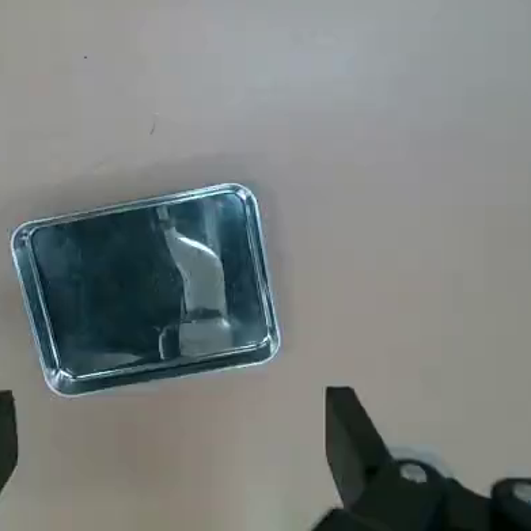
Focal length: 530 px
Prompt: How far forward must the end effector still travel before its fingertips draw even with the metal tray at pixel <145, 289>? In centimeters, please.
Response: Estimated 41.8 centimeters.

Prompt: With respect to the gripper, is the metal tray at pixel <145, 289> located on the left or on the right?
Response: Going by the photo, left.

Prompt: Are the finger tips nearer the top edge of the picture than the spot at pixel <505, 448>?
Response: Yes.

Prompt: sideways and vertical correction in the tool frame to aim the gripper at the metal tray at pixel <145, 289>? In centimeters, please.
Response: The gripper should go 5.7 centimeters to the left and 8.5 centimeters down.

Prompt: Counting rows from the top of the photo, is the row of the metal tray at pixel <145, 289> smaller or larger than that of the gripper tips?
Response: The row number is smaller for the metal tray at pixel <145, 289>.

